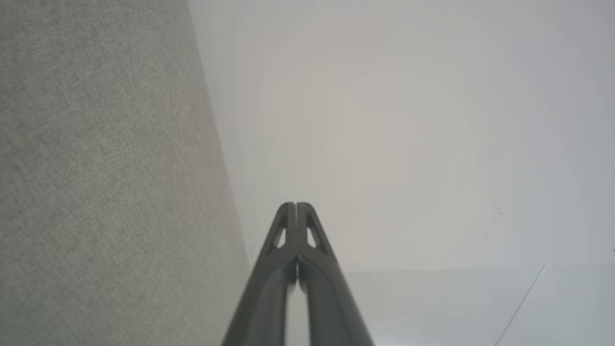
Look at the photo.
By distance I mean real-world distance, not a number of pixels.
A straight line from pixel column 55, row 172 to pixel column 13, row 29 would be 7 cm long.
For pixel column 13, row 29 versus pixel column 79, row 138, the deeper object is pixel column 79, row 138.
Relative to pixel column 96, row 109, pixel column 126, row 280 is further back by 3 cm.
